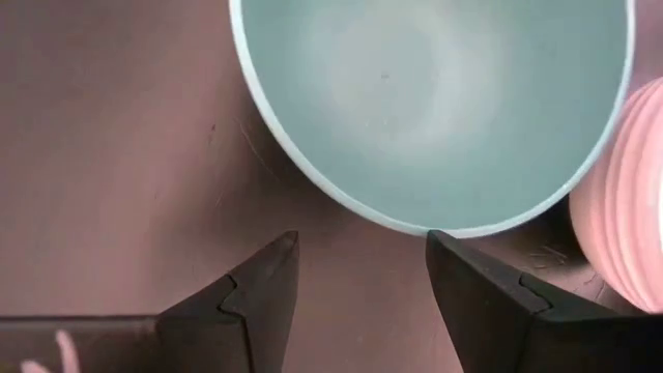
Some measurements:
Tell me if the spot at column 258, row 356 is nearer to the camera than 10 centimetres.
Yes
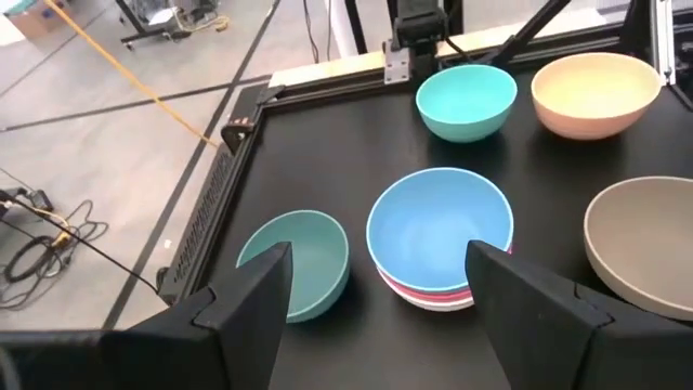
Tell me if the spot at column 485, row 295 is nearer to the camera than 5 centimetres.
No
